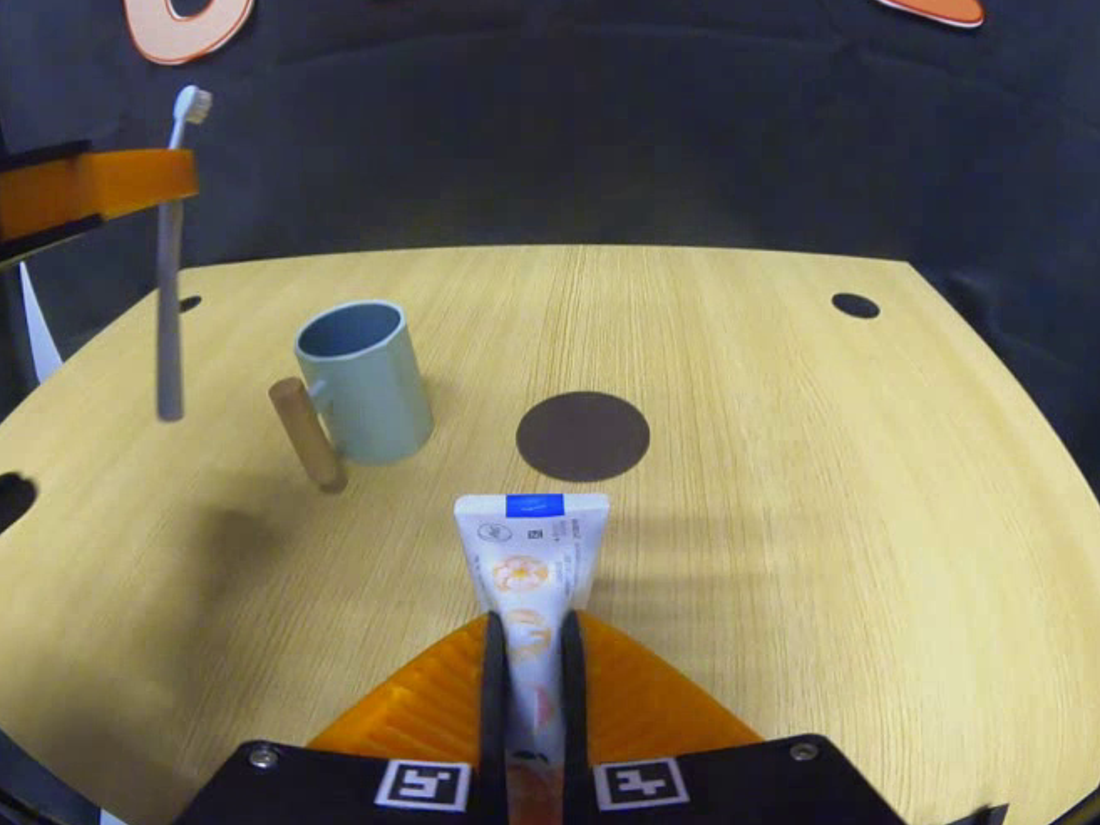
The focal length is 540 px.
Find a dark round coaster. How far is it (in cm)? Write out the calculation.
Location: (583, 429)
Edge pixels: (516, 436), (650, 436)
Size in pixels = 650 − 516 = 134 px
True size ≈ 9.0 cm
Distance from the camera = focal length × true size / size in pixels = 540 × 9.0 / 134 = 36.3 cm
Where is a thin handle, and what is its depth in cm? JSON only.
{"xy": [293, 404], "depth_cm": 27.5}
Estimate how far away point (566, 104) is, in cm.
48.3
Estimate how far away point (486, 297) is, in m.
0.527
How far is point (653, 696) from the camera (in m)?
0.097
